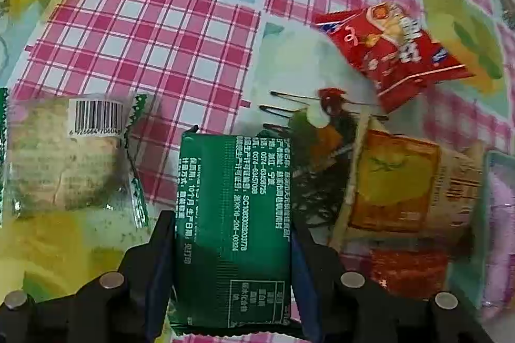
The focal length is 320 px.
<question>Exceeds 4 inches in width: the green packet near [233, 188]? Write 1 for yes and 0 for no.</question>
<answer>0</answer>
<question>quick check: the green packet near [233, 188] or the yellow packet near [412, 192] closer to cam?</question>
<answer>Pretty sure it's the green packet.</answer>
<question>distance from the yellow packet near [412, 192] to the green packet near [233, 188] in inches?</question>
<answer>Looks like 3.5 inches.</answer>
